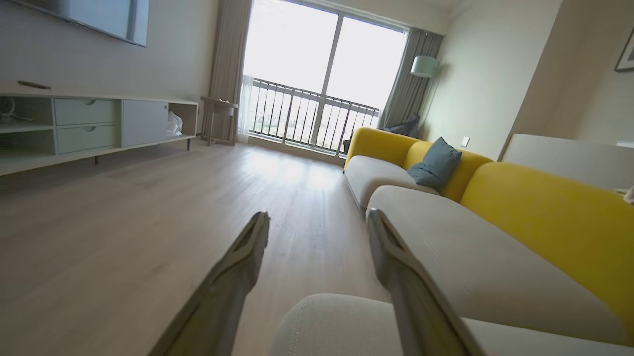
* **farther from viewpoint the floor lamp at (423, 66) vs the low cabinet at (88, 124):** The floor lamp
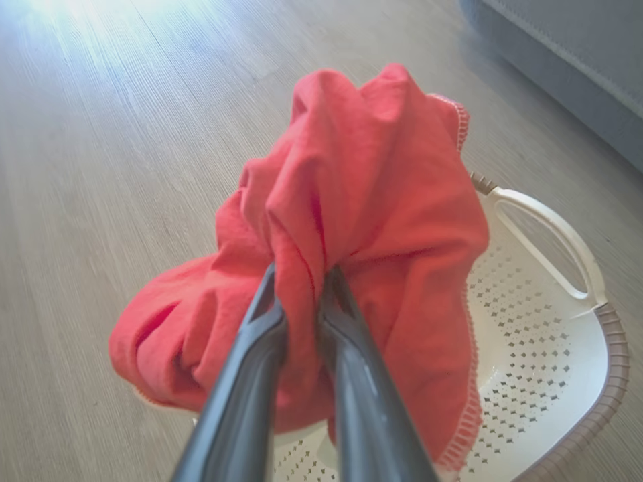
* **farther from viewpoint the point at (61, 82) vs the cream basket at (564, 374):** The point at (61, 82)
